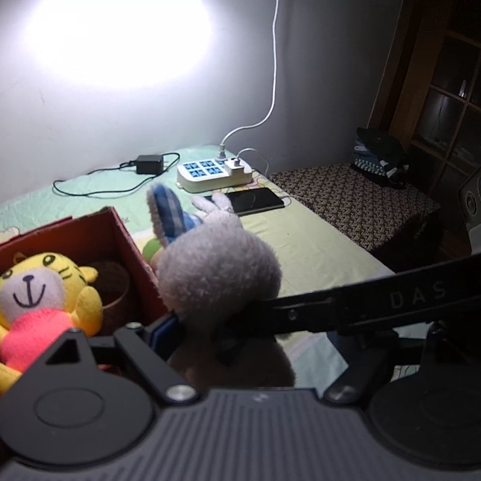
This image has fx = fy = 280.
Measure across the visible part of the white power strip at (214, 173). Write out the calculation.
Real size: about 17.7 cm
Endpoints: (176, 179), (252, 169)
Size in the image = sqrt((252 - 176)^2 + (179 - 169)^2) = 77 px
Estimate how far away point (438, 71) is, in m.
1.006
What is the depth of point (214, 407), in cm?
5.4
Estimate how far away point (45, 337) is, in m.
0.163
